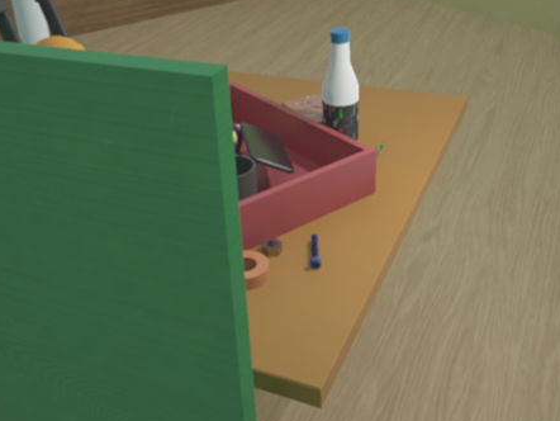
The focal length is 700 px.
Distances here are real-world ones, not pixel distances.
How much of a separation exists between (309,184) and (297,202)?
0.032 metres

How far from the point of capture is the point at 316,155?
1.189 meters

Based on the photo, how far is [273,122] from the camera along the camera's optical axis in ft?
4.144

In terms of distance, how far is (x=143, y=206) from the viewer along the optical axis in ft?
1.567

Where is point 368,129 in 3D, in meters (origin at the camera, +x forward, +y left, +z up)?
(1.311, -0.165, 0.151)

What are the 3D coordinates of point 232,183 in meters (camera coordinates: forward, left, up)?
(0.454, 0.031, 0.018)

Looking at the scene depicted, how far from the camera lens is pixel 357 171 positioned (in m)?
1.069

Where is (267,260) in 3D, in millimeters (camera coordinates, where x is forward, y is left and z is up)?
(939, 16, -66)

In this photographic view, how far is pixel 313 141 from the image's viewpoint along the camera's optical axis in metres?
1.181

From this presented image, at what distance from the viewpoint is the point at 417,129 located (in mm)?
1302

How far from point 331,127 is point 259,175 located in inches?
5.68

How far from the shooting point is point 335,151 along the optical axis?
1.142 meters

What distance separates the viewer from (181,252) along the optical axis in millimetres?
485

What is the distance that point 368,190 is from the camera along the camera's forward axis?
3.613 ft
